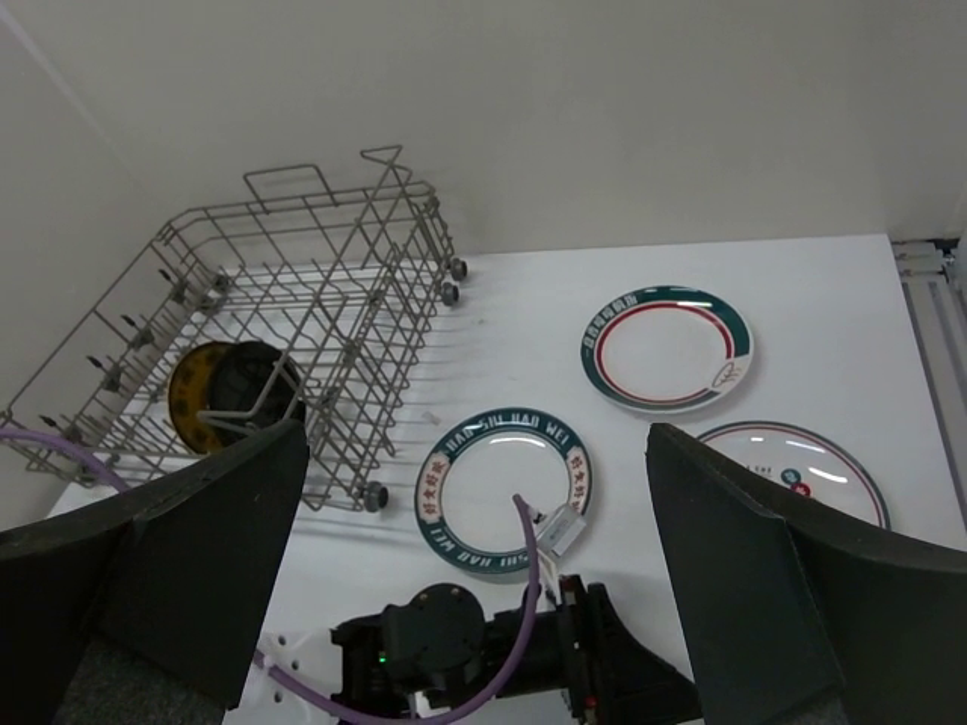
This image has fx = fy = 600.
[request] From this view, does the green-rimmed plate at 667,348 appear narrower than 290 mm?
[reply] Yes.
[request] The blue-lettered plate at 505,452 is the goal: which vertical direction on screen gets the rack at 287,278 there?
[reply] Down.
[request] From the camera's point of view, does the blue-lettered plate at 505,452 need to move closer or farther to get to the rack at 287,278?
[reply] Farther.
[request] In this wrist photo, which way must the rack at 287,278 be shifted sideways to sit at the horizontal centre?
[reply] Right.
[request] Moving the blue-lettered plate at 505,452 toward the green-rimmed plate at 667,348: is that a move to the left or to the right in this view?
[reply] Right.
